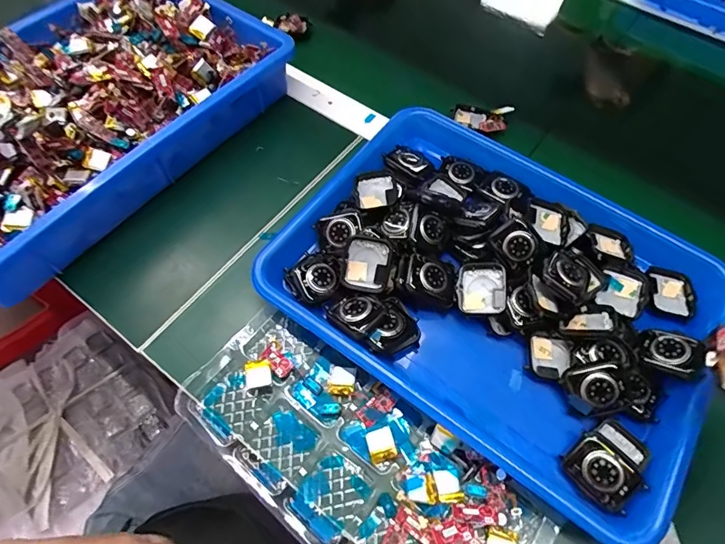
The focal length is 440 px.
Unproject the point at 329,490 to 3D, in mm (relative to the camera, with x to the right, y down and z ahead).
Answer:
(-23, 152, 305)

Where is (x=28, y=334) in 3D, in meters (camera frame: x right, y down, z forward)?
(-0.862, 0.161, 1.143)

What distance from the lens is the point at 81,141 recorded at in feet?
1.33

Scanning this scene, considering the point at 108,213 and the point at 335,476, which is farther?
the point at 108,213

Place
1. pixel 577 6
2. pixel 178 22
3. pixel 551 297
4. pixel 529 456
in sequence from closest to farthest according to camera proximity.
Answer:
pixel 529 456, pixel 551 297, pixel 178 22, pixel 577 6

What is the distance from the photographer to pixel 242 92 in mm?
420

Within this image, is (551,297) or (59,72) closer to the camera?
(551,297)

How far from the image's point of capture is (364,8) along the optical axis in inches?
53.79

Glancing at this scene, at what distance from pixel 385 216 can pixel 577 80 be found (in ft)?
3.52

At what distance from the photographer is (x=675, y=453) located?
0.28m

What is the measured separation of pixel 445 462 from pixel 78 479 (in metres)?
0.77

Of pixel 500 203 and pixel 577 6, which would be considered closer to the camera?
pixel 500 203

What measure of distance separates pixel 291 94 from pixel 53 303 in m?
0.95

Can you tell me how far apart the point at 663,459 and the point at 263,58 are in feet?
1.53

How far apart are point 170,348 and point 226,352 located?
6.3 centimetres

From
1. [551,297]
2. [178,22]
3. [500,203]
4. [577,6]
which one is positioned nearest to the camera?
[551,297]

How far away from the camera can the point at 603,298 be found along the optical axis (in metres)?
0.34

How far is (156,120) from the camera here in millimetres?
412

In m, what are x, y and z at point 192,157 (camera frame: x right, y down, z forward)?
(-0.170, -0.115, 0.438)

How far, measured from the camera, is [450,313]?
0.34 metres

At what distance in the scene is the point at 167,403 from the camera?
0.86m

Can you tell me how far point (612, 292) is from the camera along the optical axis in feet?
1.13

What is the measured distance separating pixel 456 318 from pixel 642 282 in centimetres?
15.1
